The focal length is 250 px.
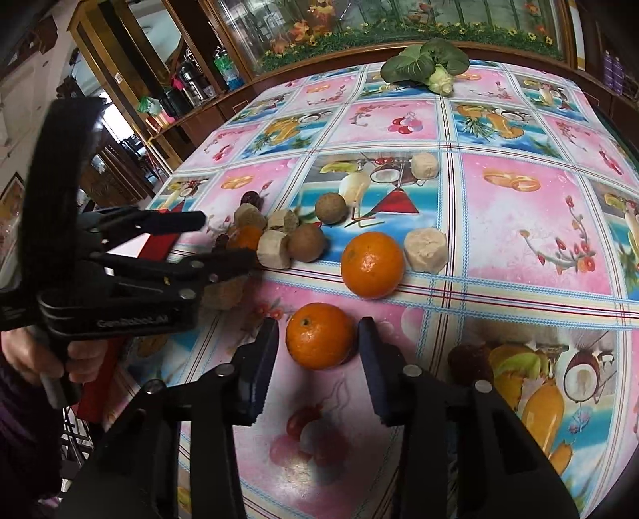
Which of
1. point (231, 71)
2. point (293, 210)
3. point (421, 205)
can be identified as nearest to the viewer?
point (421, 205)

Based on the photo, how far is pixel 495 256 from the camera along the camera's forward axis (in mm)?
117

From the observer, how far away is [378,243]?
11.5 cm

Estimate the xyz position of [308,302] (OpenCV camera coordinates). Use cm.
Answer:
(-0.5, 2.3, 14.5)

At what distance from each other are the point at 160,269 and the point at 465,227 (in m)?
0.18

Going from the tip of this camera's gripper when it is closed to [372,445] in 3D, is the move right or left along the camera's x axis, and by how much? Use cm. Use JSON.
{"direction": "right", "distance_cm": 2.4}

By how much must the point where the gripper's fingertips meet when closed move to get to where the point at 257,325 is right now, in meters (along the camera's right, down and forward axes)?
(-0.038, 0.002, 0.018)

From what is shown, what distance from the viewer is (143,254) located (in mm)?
202

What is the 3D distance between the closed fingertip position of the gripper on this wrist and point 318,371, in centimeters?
2.2

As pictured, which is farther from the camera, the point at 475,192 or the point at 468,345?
the point at 475,192

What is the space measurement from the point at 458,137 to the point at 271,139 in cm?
24.2

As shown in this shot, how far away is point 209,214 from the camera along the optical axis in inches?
9.82

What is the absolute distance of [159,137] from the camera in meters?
1.49

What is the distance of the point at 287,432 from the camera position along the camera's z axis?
0.337 ft

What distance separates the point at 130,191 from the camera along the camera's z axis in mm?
2723

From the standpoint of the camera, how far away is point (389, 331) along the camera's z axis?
0.12 meters

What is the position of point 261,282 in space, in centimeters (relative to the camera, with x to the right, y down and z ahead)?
(-3.8, 1.3, 16.6)

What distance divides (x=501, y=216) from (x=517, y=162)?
0.08 metres

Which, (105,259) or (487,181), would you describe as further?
(487,181)

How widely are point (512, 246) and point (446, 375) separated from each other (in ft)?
0.29

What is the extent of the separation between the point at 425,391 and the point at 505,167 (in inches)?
7.51

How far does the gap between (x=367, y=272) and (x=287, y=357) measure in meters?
0.06

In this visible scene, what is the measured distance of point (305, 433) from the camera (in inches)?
3.95

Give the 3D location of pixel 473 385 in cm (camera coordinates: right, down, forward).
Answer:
(5.3, 4.1, 6.4)

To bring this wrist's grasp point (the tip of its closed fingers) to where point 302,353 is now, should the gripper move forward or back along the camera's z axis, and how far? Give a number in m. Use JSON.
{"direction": "back", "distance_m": 0.028}

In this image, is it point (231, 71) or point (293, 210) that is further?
point (231, 71)

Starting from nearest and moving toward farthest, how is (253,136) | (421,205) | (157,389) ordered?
(157,389)
(421,205)
(253,136)
